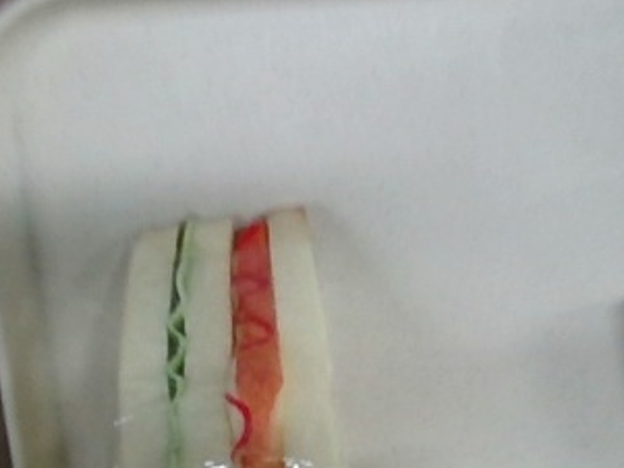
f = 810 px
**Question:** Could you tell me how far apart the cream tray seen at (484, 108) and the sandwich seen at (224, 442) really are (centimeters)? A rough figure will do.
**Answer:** Straight line: 12 cm.

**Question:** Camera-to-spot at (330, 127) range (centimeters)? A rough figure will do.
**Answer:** 23 cm or so.

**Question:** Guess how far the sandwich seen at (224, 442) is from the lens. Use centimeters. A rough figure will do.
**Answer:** I'd estimate 17 cm.

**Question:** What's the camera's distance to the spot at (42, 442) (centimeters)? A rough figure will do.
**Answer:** Looks like 23 cm.

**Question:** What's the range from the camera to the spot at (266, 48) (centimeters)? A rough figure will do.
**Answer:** Somewhere near 22 cm.

